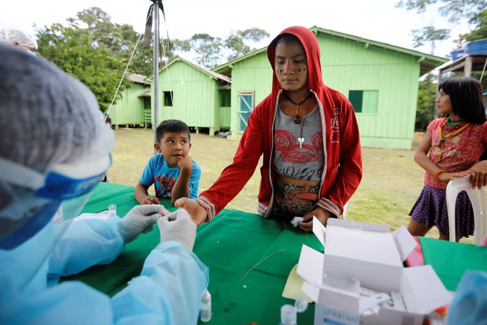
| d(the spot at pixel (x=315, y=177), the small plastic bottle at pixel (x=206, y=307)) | 23.9 in. |
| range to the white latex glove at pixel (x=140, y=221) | 35.0 in. |
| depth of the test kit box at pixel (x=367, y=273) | 28.1 in. |
